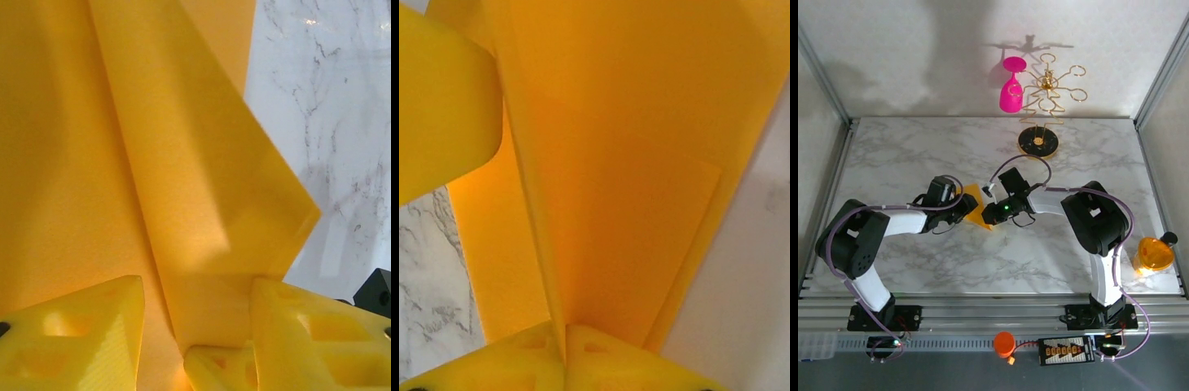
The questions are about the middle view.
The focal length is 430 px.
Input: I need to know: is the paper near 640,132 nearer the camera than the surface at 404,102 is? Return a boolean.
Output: False
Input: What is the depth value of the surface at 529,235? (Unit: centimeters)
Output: ~10.4 cm
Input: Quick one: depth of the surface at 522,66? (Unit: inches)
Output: ~4.1 in
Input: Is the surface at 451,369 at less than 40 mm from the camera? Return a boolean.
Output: False
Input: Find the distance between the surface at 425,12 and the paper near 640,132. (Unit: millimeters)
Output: ~80 mm
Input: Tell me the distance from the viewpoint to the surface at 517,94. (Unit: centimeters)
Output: ~10.6 cm
